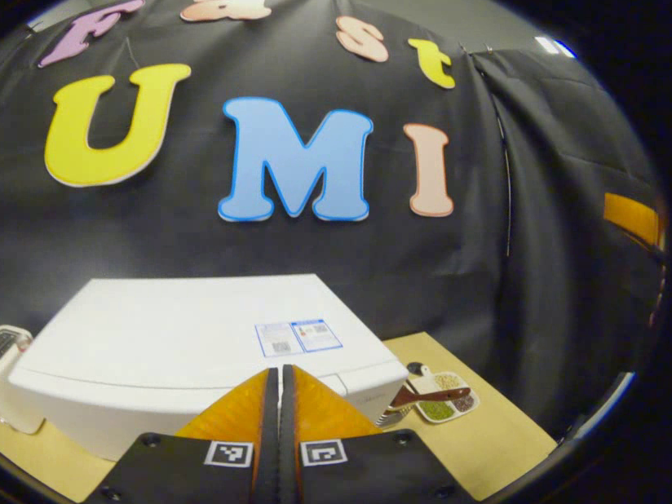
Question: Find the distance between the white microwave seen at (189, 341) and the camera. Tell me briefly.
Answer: Maybe 8.9 inches.

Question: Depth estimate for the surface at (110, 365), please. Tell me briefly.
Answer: Its depth is about 6.0 inches.

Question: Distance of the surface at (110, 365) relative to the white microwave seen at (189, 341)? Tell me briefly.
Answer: My estimate is 3.7 inches.

